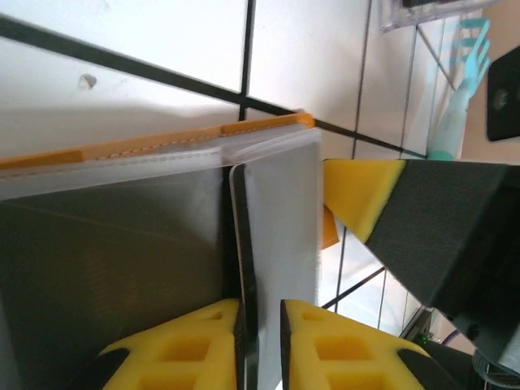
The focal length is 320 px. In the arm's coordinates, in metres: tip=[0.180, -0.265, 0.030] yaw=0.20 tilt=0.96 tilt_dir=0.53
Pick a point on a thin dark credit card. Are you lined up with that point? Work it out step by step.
Thin dark credit card: pixel (248, 276)
Where the gripper would land, going straight down: (258, 312)
Offset right in the image ≈ -0.003 m
Offset up in the image ≈ 0.013 m
Image right, in the arm's axes = (cos(yaw), sin(yaw)) = (cos(0.20), sin(0.20)) = (0.980, 0.199)
Image up, in the arm's axes = (-sin(yaw), cos(yaw)) = (-0.199, 0.980)
Move = offset right × image right + offset up × image up = -0.003 × (0.980, 0.199) + 0.013 × (-0.199, 0.980) = (-0.006, 0.012) m
Goal = tip + move = (0.180, -0.265) + (-0.006, 0.012) = (0.174, -0.253) m
Length of the move = √((-0.006)² + 0.012²) = 0.013 m
Lined up (within 0.02 m)? 0.013 < 0.02, so yes
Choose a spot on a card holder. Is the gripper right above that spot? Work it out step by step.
Card holder: pixel (276, 203)
Where the gripper would land, going straight down: (258, 312)
Offset right in the image ≈ 0.013 m
Offset up in the image ≈ 0.030 m
Image right, in the arm's axes = (cos(yaw), sin(yaw)) = (cos(0.20), sin(0.20)) = (0.980, 0.199)
Image up, in the arm's axes = (-sin(yaw), cos(yaw)) = (-0.199, 0.980)
Move = offset right × image right + offset up × image up = 0.013 × (0.980, 0.199) + 0.030 × (-0.199, 0.980) = (0.007, 0.032) m
Goal = tip + move = (0.180, -0.265) + (0.007, 0.032) = (0.187, -0.233) m
Length of the move = √(0.007² + 0.032²) = 0.033 m
Lined up (within 0.02 m)? 0.033 ≥ 0.02, so no
